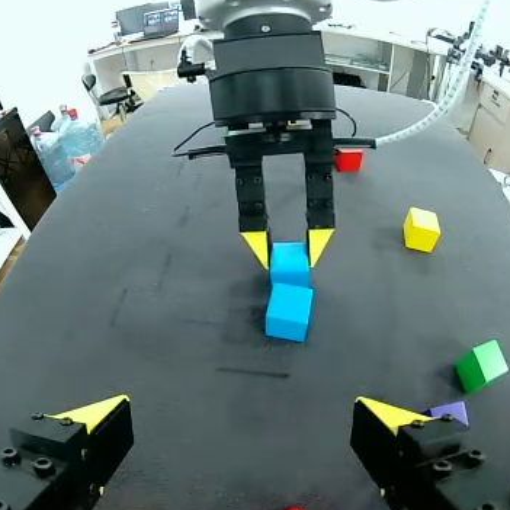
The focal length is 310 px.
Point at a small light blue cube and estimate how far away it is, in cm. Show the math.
Pixel: (289, 304)
Opposite edges: (284, 338), (292, 286)
Span in the image = sqrt((292 - 284)**2 + (338 - 286)**2) = 53 px
Physical span ~ 3.8 cm
Distance from the camera = focal length * physical span / span in the image = 310 * 3.8 / 53 = 22.2 cm
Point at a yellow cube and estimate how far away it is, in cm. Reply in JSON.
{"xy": [422, 224], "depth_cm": 25.4}
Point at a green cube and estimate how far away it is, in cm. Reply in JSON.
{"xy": [483, 363], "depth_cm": 17.2}
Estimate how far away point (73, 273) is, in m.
0.287
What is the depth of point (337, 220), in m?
0.305
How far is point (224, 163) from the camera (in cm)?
38.1
